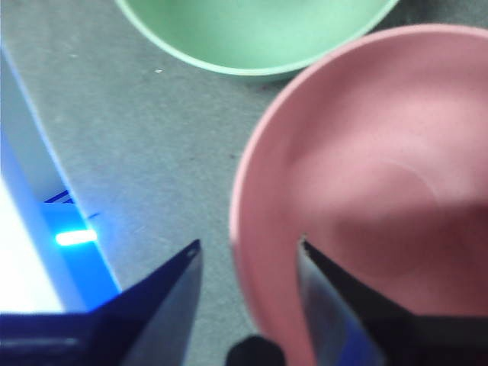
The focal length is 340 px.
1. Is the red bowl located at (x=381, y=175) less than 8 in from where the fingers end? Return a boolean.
True
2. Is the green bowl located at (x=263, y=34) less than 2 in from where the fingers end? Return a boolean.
False
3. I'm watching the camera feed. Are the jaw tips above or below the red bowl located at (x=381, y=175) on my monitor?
Below
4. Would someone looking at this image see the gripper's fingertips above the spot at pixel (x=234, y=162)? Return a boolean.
False
